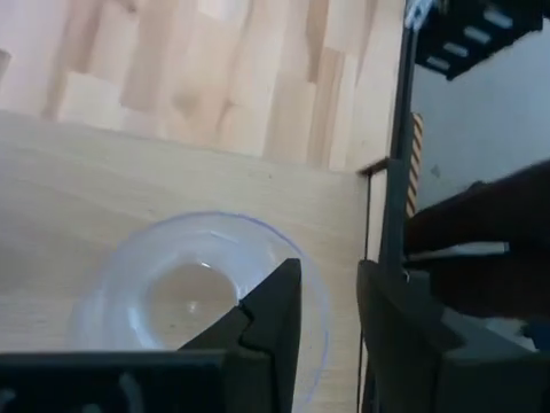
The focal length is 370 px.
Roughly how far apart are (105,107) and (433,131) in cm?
119.2

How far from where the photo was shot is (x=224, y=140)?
37.1 cm

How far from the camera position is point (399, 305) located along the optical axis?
0.073m

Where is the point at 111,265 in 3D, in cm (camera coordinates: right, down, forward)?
(-8.4, 3.0, 19.5)

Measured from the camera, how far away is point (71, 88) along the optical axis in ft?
1.102

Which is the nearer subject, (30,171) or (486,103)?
(30,171)

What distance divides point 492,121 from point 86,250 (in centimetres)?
154.0

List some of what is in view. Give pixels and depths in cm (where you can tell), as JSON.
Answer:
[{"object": "shelf", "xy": [63, 172], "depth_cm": 19.3}, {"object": "clear cup", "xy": [196, 291]}]

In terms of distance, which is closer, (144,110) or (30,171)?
(30,171)

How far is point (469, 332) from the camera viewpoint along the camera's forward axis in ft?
0.202

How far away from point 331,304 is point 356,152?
23.2 centimetres

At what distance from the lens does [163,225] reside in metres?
0.204

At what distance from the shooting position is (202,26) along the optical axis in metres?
0.381

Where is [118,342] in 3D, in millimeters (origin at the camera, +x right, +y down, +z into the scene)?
(-79, 69, 193)

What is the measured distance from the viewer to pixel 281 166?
225 mm

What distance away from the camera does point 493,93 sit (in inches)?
54.75

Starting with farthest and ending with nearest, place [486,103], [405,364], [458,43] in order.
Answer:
[486,103]
[458,43]
[405,364]

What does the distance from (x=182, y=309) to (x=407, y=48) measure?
423 millimetres
